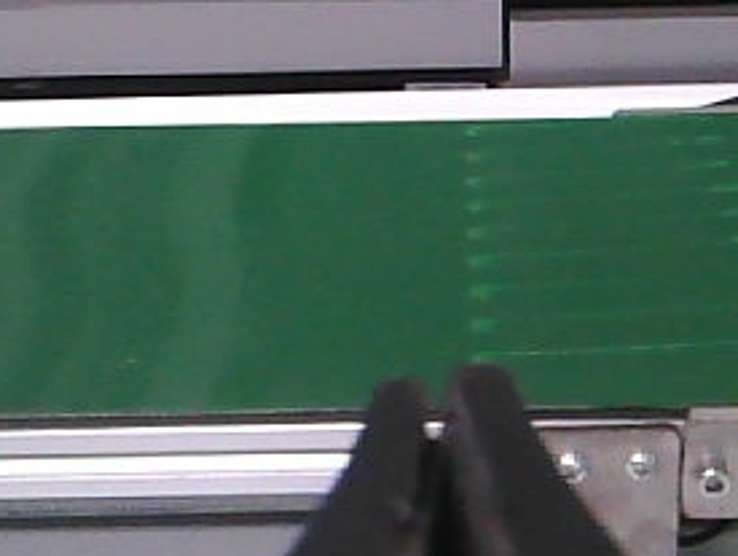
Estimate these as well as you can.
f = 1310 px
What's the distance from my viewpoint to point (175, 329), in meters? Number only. 0.338
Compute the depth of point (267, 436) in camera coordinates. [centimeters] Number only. 30.9
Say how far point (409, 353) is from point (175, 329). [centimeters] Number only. 6.1
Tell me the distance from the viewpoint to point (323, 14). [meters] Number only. 0.591
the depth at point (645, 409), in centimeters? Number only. 29.7
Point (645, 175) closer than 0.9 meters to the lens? yes
